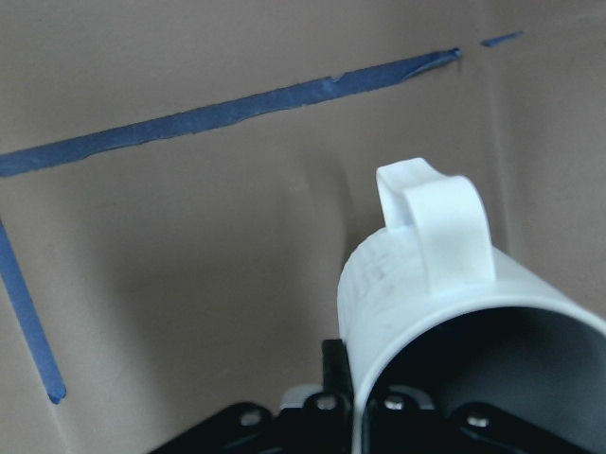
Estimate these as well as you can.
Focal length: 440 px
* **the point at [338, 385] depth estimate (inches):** 5.0
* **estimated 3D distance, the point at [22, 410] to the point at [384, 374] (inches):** 7.1
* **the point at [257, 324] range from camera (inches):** 8.1
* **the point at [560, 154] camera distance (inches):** 7.8
